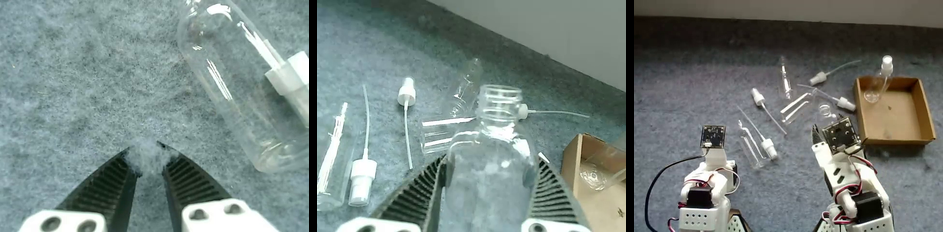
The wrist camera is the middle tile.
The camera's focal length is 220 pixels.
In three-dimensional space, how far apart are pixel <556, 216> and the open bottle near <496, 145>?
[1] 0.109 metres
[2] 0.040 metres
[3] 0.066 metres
2
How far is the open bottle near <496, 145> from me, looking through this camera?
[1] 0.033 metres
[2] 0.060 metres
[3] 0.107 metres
3
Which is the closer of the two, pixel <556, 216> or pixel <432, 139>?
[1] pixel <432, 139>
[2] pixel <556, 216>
2
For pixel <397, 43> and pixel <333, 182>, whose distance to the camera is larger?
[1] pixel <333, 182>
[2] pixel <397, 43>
2
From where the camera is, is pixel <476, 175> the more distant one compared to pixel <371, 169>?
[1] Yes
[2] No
2
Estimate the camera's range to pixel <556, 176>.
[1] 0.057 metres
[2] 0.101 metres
2
